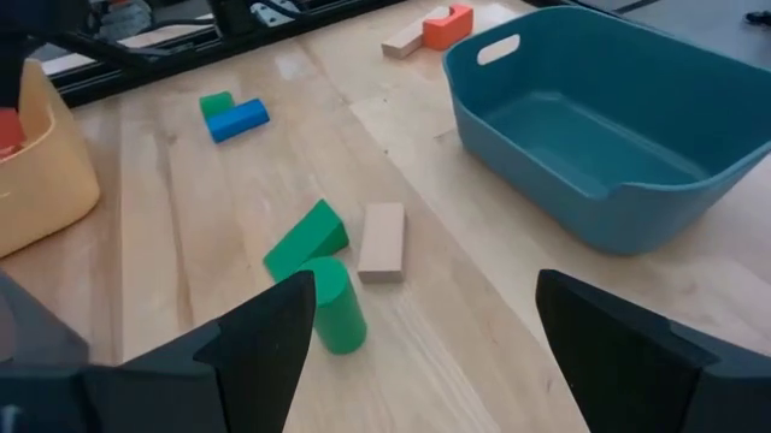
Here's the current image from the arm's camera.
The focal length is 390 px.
**Tell me the distance from the viewpoint to the blue block at pixel (239, 120). Round it.**
15 inches

**With depth held fixed, what translation aligns the gripper with the green cylinder at pixel (337, 307)? Round it.**
left 1 inch; down 2 inches

**What's the approach-axis offset to the tan block at pixel (381, 242) from the fingertips? Round it.**
6 inches

**Would lining up on the green wedge at pixel (304, 242) mean heading right? Return a boolean.**
false

**Should the gripper go up or down in the onboard camera view so it's aimed squarely at the blue block at pixel (239, 120)?**
up

**What side-to-side motion aligns the claw with the blue block at pixel (239, 120)? Round it.**
left 6 inches

**How far in front of the end effector tip, along its axis, is the green wedge at pixel (304, 242)? Round it.**
6 inches

